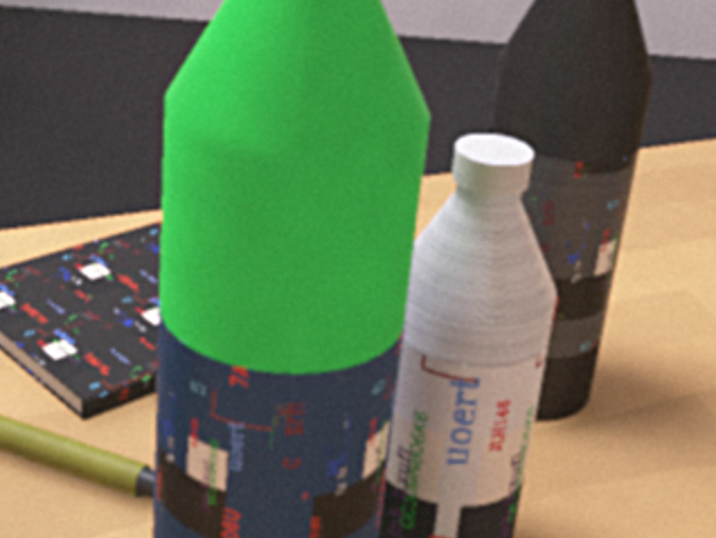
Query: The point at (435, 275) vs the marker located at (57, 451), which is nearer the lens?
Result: The point at (435, 275)
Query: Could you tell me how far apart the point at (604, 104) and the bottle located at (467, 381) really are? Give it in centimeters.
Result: About 17.1cm
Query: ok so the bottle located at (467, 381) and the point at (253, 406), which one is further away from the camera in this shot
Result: The bottle located at (467, 381)
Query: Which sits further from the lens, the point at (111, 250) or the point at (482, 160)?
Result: The point at (111, 250)
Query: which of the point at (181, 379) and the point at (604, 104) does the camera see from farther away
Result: The point at (604, 104)
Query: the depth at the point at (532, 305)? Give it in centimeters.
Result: About 51.9cm
